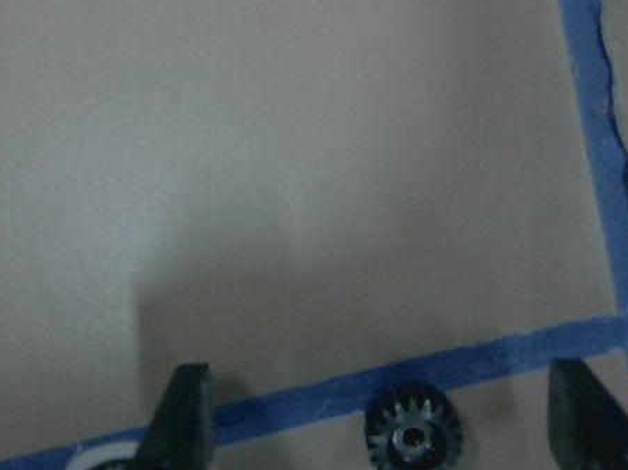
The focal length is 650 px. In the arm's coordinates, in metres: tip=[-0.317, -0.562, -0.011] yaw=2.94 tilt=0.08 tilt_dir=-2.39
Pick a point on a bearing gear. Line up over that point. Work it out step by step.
Bearing gear: pixel (411, 427)
Where the gripper would land: (377, 383)
Gap right in the picture: about 0.007 m
Gap up in the picture: about -0.006 m
Picture right, in the arm's axes = (cos(yaw), sin(yaw)) = (cos(2.94), sin(2.94)) = (-0.980, 0.200)
Picture up, in the arm's axes = (-sin(yaw), cos(yaw)) = (-0.200, -0.980)
Move = gap right * picture right + gap up * picture up = 0.007 * (-0.980, 0.200) + (-0.006) * (-0.200, -0.980) = (-0.006, 0.007) m
New position = tip + move = (-0.317, -0.562) + (-0.006, 0.007) = (-0.323, -0.555) m
Length of the move = sqrt((-0.006)^2 + 0.007^2) = 0.009 m
Lined up already (within 0.02 m)? 0.009 < 0.02, so yes
